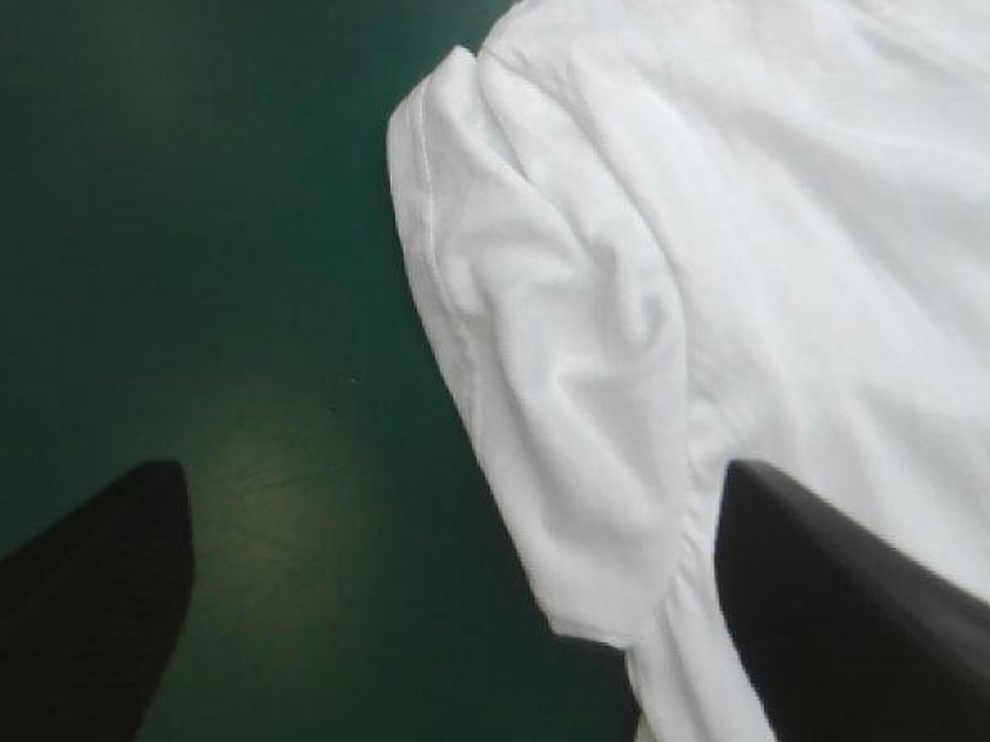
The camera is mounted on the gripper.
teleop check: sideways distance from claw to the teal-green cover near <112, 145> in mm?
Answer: left 125
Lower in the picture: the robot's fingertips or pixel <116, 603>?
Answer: pixel <116, 603>
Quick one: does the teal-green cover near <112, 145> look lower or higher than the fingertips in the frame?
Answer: higher
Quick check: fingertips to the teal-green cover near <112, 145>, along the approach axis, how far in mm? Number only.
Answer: 205
